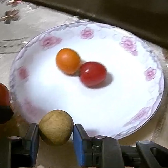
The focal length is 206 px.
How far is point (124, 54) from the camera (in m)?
0.268
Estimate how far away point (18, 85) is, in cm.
23.8
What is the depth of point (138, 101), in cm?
22.0
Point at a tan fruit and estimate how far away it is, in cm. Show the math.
Pixel: (55, 127)
Opposite edges: (43, 140), (69, 114)
Size in pixels = sqrt((69 - 43)**2 + (140 - 114)**2) = 37 px
Physical size ~ 2.7 cm
Depth = focal length * physical size / size in pixels = 206 * 2.7 / 37 = 15.0 cm
